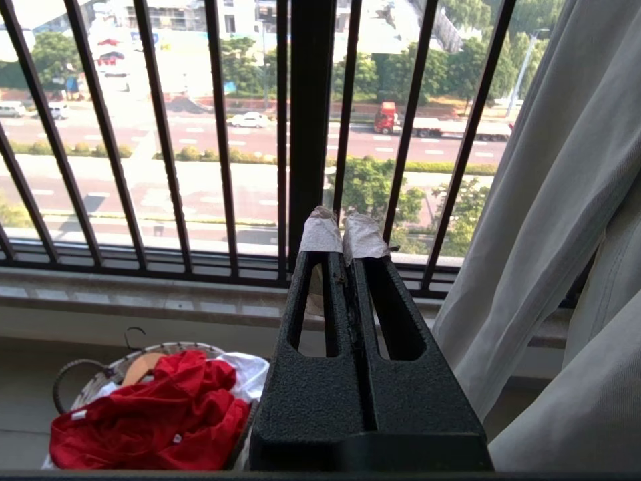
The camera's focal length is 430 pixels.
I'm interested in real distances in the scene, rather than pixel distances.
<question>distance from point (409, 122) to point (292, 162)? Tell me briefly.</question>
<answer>They're about 308 millimeters apart.</answer>
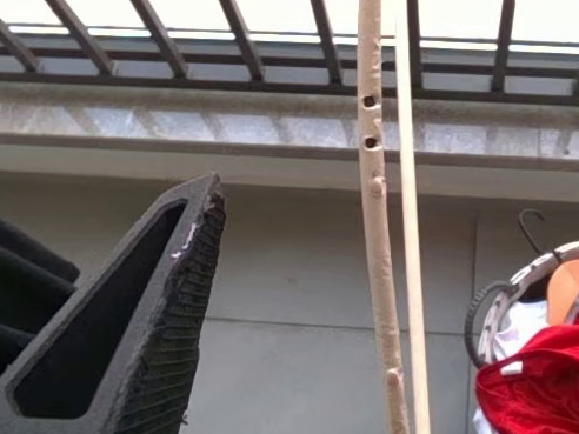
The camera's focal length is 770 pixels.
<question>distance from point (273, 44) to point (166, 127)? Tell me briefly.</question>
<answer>They're about 231 millimeters apart.</answer>
